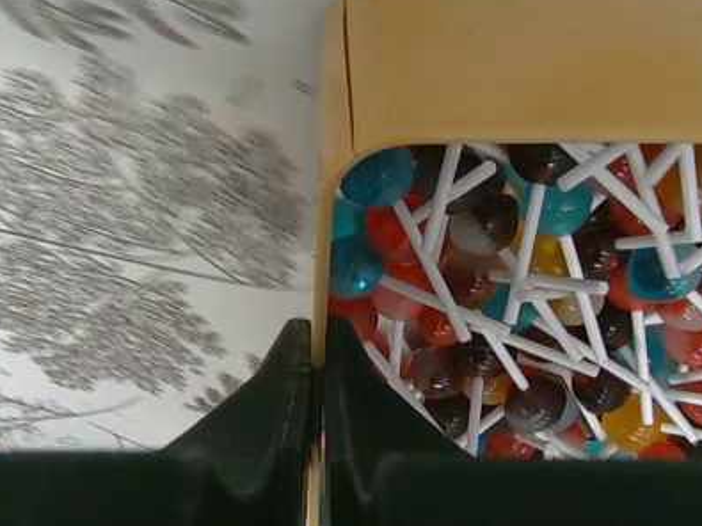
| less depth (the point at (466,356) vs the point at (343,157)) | the point at (343,157) |
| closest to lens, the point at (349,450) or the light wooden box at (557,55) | the point at (349,450) |
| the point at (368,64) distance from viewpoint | 0.103 metres |
